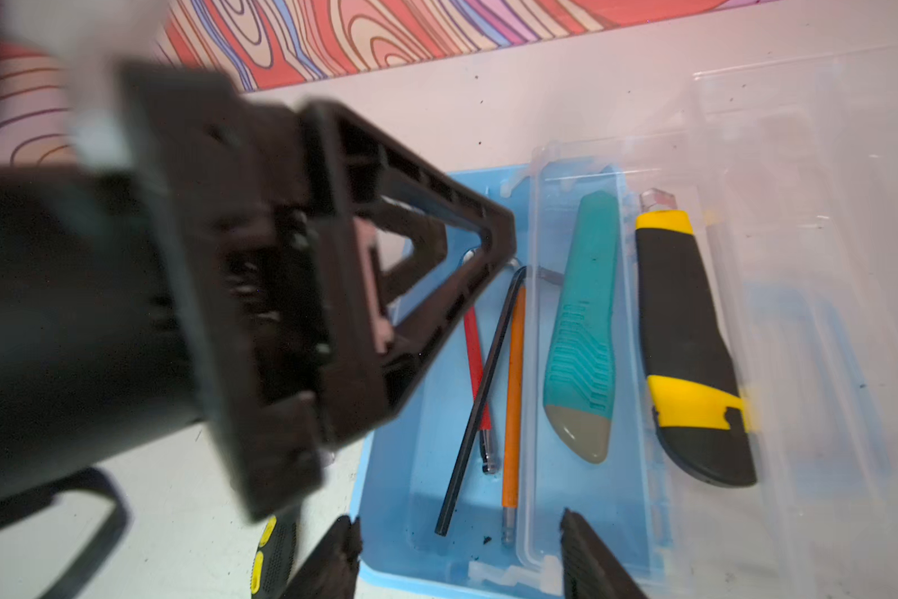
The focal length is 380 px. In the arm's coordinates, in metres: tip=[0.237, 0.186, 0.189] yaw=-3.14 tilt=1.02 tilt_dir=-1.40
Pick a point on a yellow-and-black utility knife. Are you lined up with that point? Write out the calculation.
Yellow-and-black utility knife: at (703, 436)
Going straight down, the gripper lands at: (519, 545)
Offset right in the picture: about 0.093 m
Offset up in the picture: about 0.036 m
Picture right, in the arm's axes = (cos(yaw), sin(yaw)) = (cos(-3.14), sin(-3.14)) = (-1.000, -0.002)
Picture up, in the arm's axes = (-sin(yaw), cos(yaw)) = (0.002, -1.000)
Move = offset right * picture right + offset up * picture up = 0.093 * (-1.000, -0.002) + 0.036 * (0.002, -1.000) = (-0.093, -0.036) m
New position = tip + move = (0.237, 0.186) + (-0.093, -0.036) = (0.144, 0.150) m
Distance to move = sqrt((-0.093)^2 + (-0.036)^2) = 0.100 m
Lined up (within 0.02 m)? 0.100 >= 0.02, so no
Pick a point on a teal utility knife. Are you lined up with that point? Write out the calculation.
Teal utility knife: at (579, 378)
Going straight down, the gripper lands at: (519, 545)
Offset right in the picture: about 0.046 m
Offset up in the picture: about 0.067 m
Picture right, in the arm's axes = (cos(yaw), sin(yaw)) = (cos(-3.14), sin(-3.14)) = (-1.000, -0.002)
Picture up, in the arm's axes = (-sin(yaw), cos(yaw)) = (0.002, -1.000)
Move = offset right * picture right + offset up * picture up = 0.046 * (-1.000, -0.002) + 0.067 * (0.002, -1.000) = (-0.046, -0.067) m
New position = tip + move = (0.237, 0.186) + (-0.046, -0.067) = (0.191, 0.119) m
Distance to move = sqrt((-0.046)^2 + (-0.067)^2) = 0.081 m
Lined up (within 0.02 m)? 0.081 >= 0.02, so no
